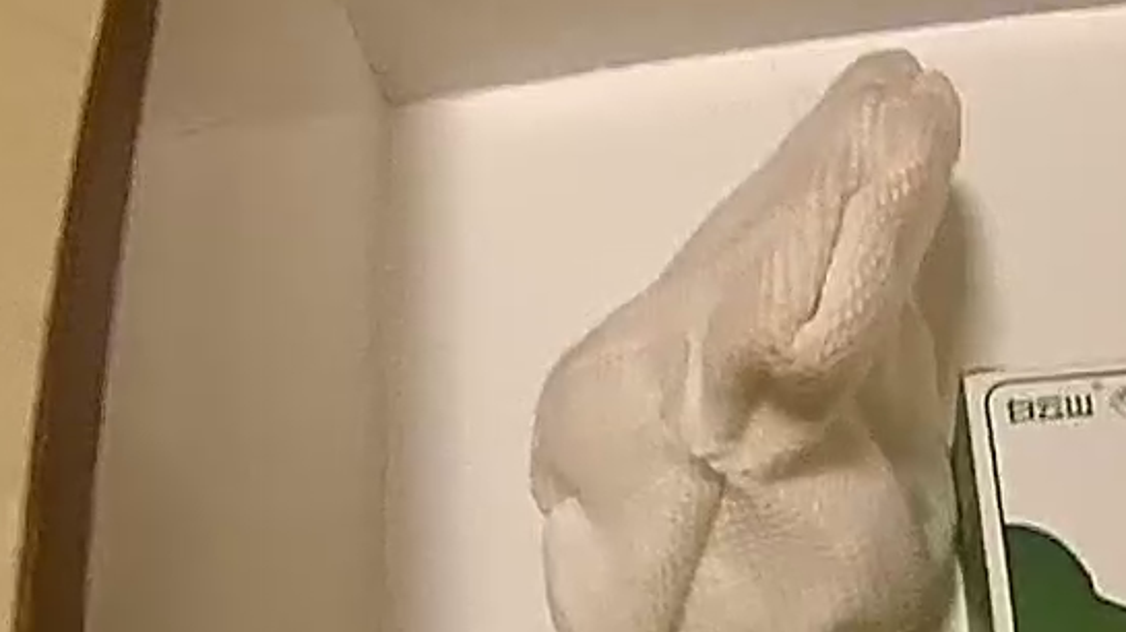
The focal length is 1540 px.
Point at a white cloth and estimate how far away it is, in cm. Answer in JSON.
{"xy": [742, 455], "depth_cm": 20.6}
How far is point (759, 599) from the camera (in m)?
0.212
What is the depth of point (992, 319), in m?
0.274
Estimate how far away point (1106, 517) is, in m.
0.220
